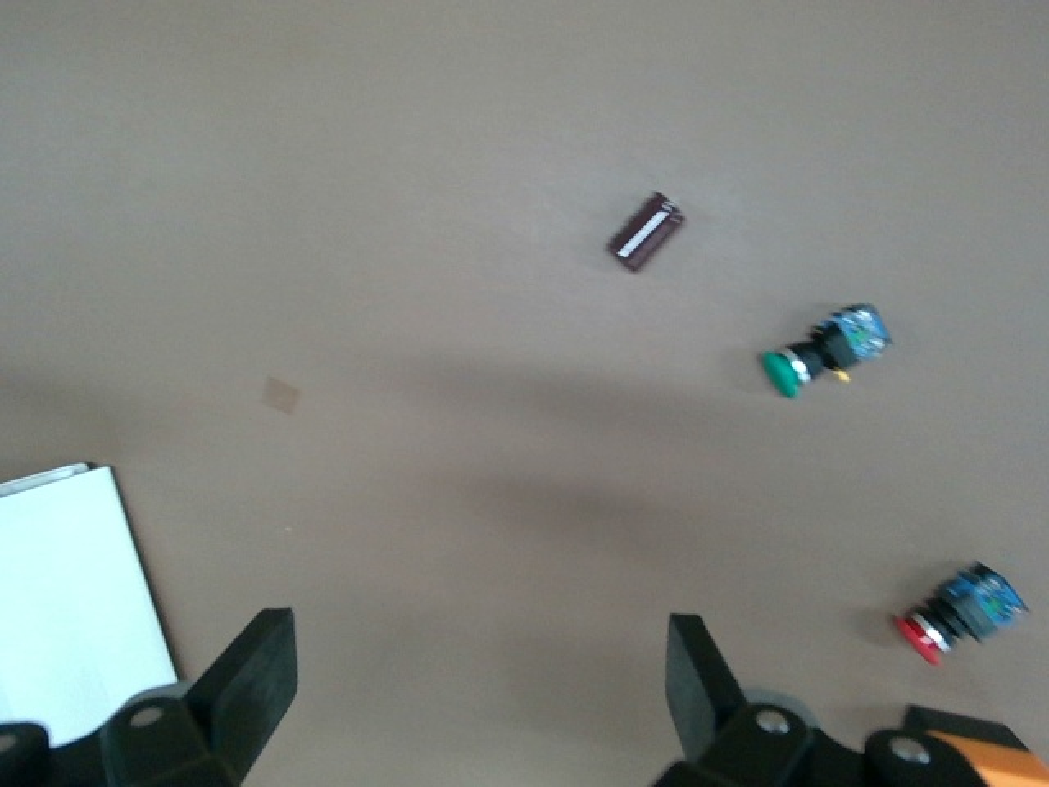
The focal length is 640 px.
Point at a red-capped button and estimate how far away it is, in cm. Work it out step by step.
Position in the image: (959, 607)
Edges: (914, 647), (1007, 582)
Size in pixels = sqrt((1007 - 914)^2 + (647 - 582)^2) = 113 px
Real size ≈ 7.9 cm
Distance = focal length * real size / size in pixels = 640 * 7.9 / 113 = 44.7 cm
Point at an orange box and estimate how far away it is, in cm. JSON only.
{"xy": [984, 756], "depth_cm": 45.2}
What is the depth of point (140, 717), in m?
0.10
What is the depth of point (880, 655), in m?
0.49
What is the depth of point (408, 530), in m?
0.53
